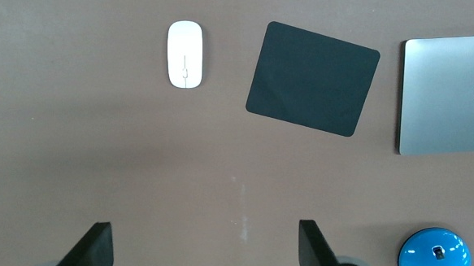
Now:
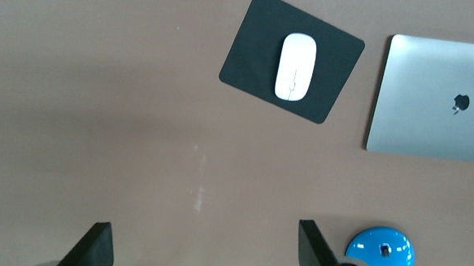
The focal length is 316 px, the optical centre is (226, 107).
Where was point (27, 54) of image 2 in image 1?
[64, 116]
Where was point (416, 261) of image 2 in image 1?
[473, 259]
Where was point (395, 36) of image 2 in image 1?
[408, 41]
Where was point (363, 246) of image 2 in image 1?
[414, 251]
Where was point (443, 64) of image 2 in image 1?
[460, 60]
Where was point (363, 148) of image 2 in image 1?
[397, 153]
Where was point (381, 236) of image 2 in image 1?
[431, 238]
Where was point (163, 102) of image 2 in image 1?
[196, 140]
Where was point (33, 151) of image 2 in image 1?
[80, 206]
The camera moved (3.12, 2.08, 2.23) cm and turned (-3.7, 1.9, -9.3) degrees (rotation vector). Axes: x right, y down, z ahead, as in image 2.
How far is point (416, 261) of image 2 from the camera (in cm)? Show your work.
In image 1: (473, 259)
Lens distortion: small
Without the rotation = (473, 259) rotated by (3.7, -1.9, 9.3) degrees = (425, 266)
Disparity in x = 425 − 416 = 9 px, too small to triangulate
Estimated depth ≈ 65.7 cm
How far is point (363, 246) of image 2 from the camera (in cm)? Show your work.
In image 1: (414, 251)
Lens distortion: small
Without the rotation = (414, 251) rotated by (3.7, -1.9, 9.3) degrees = (372, 251)
Disparity in x = 372 − 363 = 9 px, too small to triangulate
Estimated depth ≈ 62.8 cm
